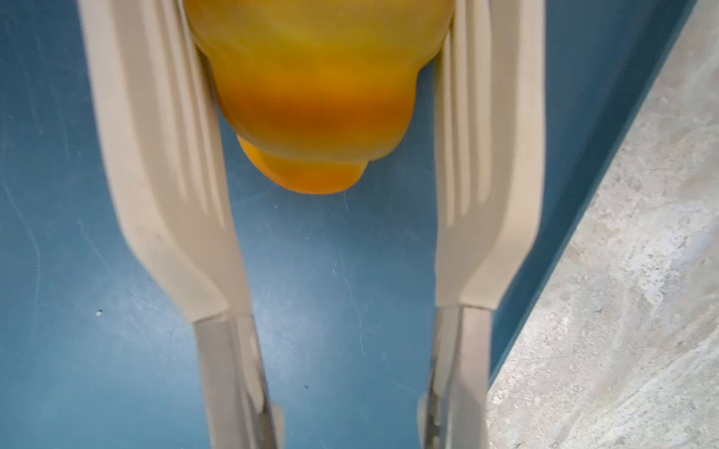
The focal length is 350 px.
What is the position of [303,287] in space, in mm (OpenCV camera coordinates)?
(-24, 26, 143)

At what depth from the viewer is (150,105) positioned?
0.063m

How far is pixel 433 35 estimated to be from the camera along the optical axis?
0.292 ft

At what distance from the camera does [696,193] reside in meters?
0.156

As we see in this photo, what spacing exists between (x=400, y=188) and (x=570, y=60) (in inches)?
2.77

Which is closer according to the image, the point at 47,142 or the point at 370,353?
the point at 47,142

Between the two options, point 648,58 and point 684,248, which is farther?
point 684,248

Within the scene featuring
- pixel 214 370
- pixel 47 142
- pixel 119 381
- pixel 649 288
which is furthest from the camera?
pixel 649 288

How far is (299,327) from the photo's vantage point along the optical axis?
14.8cm

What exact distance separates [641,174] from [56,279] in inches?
9.50

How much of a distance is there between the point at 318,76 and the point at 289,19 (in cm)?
1.2

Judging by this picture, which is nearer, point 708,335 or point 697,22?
point 697,22

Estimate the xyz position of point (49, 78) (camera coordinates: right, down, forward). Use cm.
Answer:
(-9.9, -4.3, 11.5)

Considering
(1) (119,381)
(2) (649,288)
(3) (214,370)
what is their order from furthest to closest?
1. (2) (649,288)
2. (1) (119,381)
3. (3) (214,370)

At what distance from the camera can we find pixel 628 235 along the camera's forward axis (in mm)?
158

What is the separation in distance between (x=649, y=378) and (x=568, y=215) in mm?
118

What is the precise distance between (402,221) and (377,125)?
51mm

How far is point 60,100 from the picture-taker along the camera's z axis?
0.384 ft

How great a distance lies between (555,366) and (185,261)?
0.618 feet

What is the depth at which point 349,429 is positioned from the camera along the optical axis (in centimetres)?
16.8

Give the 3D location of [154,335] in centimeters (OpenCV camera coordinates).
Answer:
(-8.9, 4.5, 14.2)

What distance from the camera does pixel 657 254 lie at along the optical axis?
0.534ft

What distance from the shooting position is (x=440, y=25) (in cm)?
8.8
